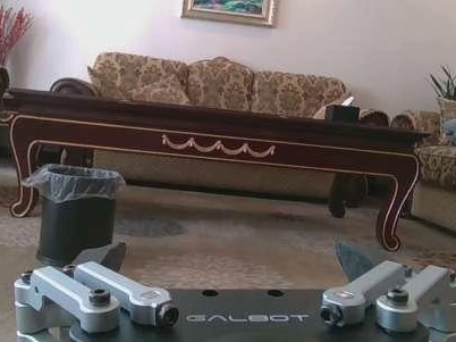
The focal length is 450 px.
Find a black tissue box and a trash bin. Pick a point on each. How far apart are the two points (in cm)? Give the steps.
Black tissue box: at (337, 114), depth ≈ 191.9 cm
Trash bin: at (77, 195), depth ≈ 122.1 cm
Gap across the image ≈ 95.6 cm
Depth gap = 191.9 - 122.1 = 69.8 cm
Total distance = √(gap across the image² + depth gap²) = √(95.6² + 69.8²) = 118.4 cm
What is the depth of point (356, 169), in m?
1.81
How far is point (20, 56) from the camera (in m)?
3.77
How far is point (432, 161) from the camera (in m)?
2.34
